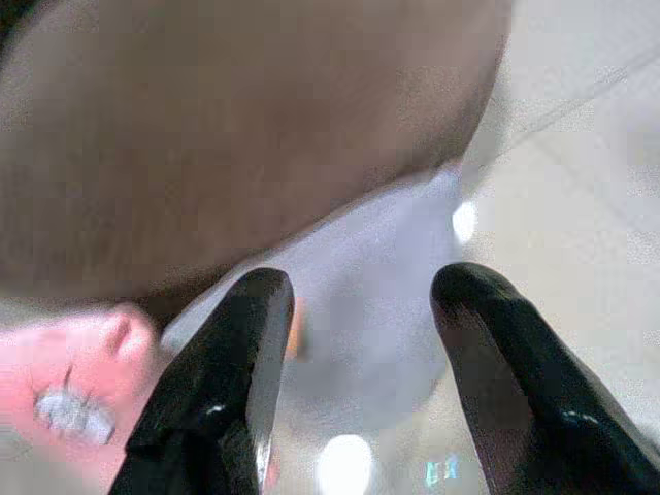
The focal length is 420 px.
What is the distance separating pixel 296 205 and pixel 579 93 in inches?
29.19

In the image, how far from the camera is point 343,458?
2.111 ft

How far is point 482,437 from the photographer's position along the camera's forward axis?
0.253 feet

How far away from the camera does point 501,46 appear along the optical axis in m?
0.460

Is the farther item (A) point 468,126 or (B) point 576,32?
(B) point 576,32

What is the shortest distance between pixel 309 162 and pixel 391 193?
82 millimetres

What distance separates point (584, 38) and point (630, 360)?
669 millimetres

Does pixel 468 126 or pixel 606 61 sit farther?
pixel 606 61

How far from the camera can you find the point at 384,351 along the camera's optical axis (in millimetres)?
386

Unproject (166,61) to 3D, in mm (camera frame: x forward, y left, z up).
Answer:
(447, 178, 200)

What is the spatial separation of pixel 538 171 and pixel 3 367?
85.5 centimetres

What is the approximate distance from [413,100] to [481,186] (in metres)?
0.434

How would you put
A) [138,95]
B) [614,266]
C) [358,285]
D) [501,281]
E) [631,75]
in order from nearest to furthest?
[501,281]
[358,285]
[138,95]
[614,266]
[631,75]

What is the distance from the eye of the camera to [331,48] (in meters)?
0.421

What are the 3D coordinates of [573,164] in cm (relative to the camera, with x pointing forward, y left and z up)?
(77.5, -45.3, 15.5)

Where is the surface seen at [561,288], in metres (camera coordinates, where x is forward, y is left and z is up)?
(0.681, -0.377, -0.067)

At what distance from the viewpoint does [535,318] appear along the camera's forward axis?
0.072 meters

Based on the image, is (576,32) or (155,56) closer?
(155,56)

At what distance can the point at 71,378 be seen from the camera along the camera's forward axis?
16.42 inches

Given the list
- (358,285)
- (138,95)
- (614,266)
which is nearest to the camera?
(358,285)

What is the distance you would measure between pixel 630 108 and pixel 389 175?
0.686 meters

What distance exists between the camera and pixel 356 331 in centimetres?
36.8

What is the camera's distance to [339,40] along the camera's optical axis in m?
0.424
